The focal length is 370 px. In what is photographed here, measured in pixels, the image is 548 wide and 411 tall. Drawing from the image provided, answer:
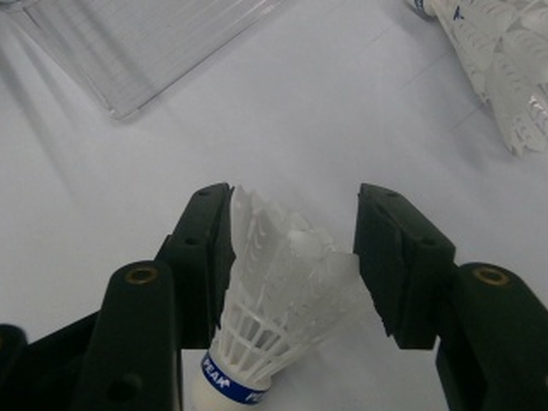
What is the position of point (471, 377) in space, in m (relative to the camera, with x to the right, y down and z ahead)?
(0.031, 0.027, 0.059)

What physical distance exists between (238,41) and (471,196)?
0.461 feet

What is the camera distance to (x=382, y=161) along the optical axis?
168mm

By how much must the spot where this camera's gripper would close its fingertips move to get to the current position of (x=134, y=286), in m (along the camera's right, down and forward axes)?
(-0.031, 0.008, -0.046)

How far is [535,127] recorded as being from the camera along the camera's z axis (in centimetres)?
16.2

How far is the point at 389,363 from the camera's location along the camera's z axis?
14.1 cm

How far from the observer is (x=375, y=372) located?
14.0 cm

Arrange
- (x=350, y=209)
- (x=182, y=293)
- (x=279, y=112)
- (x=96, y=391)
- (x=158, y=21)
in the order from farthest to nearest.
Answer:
1. (x=158, y=21)
2. (x=279, y=112)
3. (x=350, y=209)
4. (x=182, y=293)
5. (x=96, y=391)

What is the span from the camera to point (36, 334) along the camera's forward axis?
0.166m

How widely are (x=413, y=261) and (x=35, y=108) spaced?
225mm

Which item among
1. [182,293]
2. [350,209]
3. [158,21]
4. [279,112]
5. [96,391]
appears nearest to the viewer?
[96,391]

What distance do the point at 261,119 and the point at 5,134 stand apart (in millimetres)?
149

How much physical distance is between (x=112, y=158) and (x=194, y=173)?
47 mm

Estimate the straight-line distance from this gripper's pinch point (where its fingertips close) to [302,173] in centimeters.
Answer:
6.3

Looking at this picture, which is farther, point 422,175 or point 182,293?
point 422,175

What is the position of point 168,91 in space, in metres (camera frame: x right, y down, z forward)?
(-0.057, -0.061, 0.199)

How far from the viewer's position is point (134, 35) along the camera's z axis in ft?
0.706

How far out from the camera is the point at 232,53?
7.90 inches

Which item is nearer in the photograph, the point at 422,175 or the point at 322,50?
the point at 422,175

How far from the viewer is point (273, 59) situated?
195 mm

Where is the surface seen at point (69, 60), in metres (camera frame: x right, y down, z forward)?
(-0.122, -0.086, 0.217)

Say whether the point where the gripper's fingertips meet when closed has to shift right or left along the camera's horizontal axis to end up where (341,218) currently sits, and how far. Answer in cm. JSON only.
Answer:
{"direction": "right", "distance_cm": 2.3}

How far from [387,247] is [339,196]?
0.082 meters

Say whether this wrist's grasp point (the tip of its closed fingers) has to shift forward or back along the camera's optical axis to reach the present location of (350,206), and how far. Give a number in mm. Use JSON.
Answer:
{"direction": "forward", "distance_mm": 51}

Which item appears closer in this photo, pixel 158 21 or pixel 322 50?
pixel 322 50

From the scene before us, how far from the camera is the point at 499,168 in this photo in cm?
15.9

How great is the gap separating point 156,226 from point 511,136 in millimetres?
159
